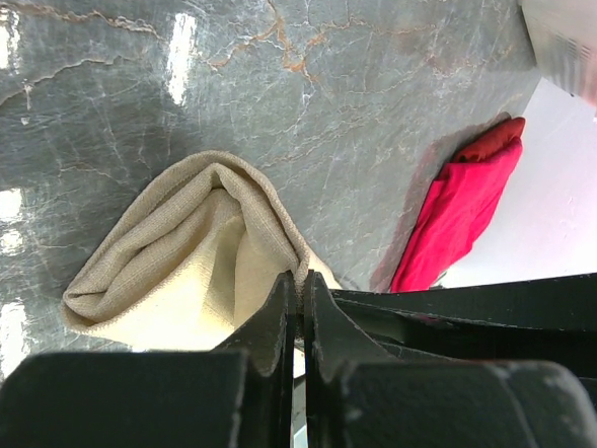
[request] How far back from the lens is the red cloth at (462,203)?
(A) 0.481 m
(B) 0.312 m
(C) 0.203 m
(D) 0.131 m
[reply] (A) 0.481 m
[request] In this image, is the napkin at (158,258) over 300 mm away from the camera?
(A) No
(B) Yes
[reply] (A) No
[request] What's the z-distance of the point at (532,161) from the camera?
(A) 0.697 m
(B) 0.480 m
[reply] (A) 0.697 m
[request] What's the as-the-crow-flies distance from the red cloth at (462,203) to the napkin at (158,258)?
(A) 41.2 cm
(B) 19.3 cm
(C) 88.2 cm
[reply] (A) 41.2 cm
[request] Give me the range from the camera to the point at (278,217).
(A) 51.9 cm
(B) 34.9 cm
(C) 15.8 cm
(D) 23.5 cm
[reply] (C) 15.8 cm
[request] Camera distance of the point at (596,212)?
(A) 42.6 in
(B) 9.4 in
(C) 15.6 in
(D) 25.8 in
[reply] (D) 25.8 in
